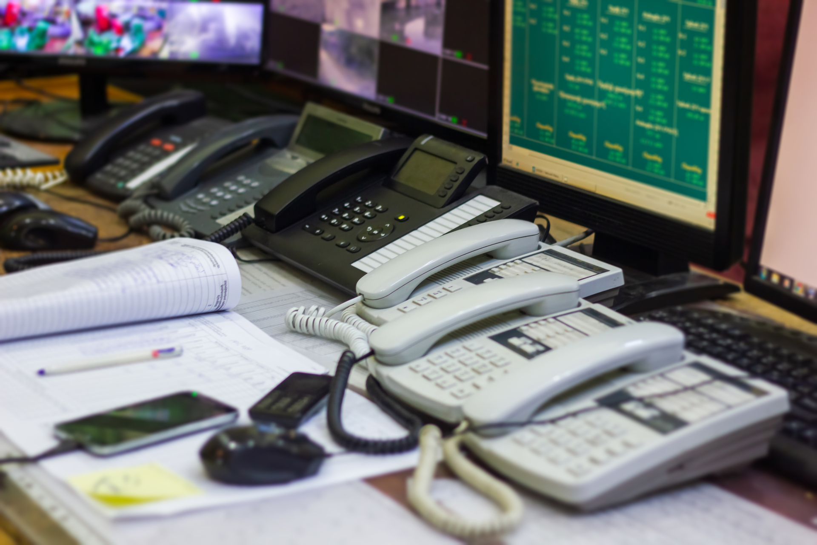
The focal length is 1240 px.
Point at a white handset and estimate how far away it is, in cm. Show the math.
Position in the image: (573, 371)
Edge pixels: (464, 413), (678, 330)
Span in pixels = √((678 - 464)² + (413 - 330)²) = 230 px
Real span ≈ 15.4 cm
Distance = focal length · real span / span in pixels = 1240 · 15.4 / 230 = 83.0 cm
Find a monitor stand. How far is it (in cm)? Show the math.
Position in the image: (655, 277)
Edge pixels: (593, 256), (738, 290)
Span in pixels = √((738 - 593)² + (290 - 256)²) = 149 px
Real span ≈ 13.3 cm
Distance = focal length · real span / span in pixels = 1240 · 13.3 / 149 = 110.7 cm
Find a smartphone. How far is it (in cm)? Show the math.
Position in the image: (147, 423)
Edge pixels: (54, 434), (237, 409)
Span in pixels = √((237 - 54)² + (434 - 409)²) = 185 px
Real span ≈ 12.6 cm
Distance = focal length · real span / span in pixels = 1240 · 12.6 / 185 = 84.5 cm
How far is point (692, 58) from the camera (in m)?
0.97
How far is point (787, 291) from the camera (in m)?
0.92
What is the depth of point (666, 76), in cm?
99.5
